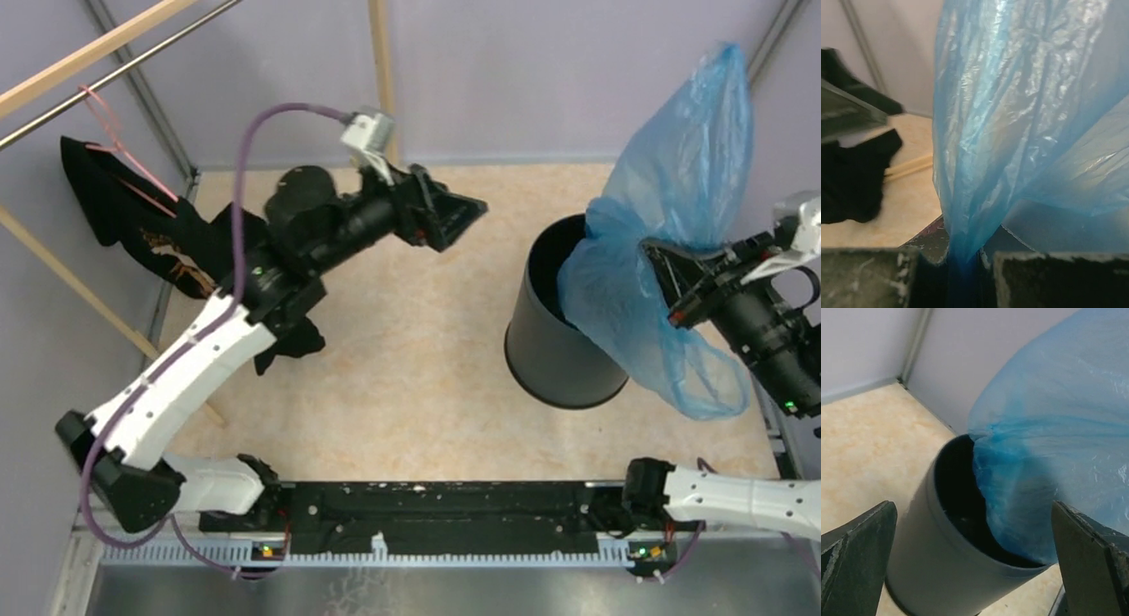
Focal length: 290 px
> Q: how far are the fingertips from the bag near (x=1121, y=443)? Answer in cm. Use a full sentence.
The bag near (x=1121, y=443) lies roughly 17.6 cm from the fingertips.
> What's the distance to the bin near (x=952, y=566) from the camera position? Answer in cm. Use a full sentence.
In camera coordinates, the bin near (x=952, y=566) has a depth of 36.4 cm.
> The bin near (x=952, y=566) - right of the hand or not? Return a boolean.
false
